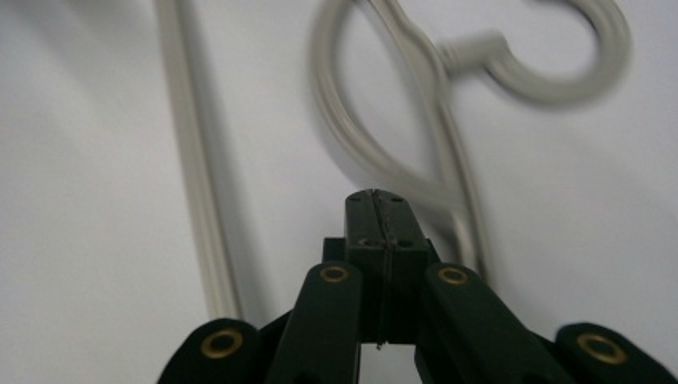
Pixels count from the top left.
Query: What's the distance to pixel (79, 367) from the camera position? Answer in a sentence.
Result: The camera is 12.4 centimeters from pixel (79, 367).
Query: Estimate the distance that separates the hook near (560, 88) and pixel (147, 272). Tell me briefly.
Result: About 18.3 centimeters.
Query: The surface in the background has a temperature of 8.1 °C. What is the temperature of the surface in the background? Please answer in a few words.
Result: 8.1 °C
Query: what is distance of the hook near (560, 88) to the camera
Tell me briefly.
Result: Close to 14.5 centimeters.
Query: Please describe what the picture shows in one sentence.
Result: A black gripper with closed jaws is positioned above a white surface on which there are light grey pieces resembling a clothes hanger, including a straight bar, a curved loop and a hook.
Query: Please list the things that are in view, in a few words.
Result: Black gripper, grey hanger-like pieces, white surface
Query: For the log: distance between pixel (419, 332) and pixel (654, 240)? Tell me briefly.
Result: roughly 11.2 centimeters
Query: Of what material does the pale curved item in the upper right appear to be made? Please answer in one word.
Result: Plastic
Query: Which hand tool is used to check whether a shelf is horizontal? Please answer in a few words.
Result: A spirit level
